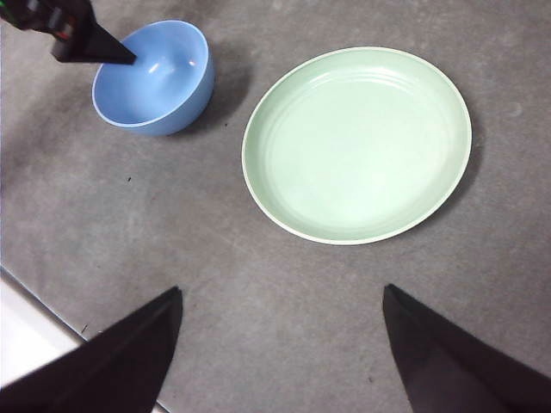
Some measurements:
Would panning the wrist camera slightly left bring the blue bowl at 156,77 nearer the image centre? Yes.
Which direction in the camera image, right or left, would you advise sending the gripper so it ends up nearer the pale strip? Left.
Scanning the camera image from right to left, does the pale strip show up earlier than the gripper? No.
